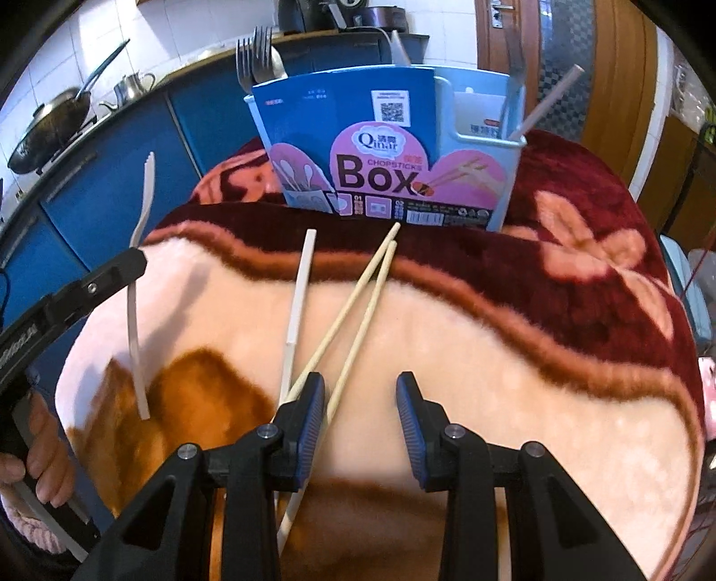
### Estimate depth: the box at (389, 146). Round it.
14 cm

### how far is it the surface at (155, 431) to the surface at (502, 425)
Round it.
19 cm

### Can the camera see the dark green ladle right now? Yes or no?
no

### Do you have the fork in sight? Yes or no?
yes

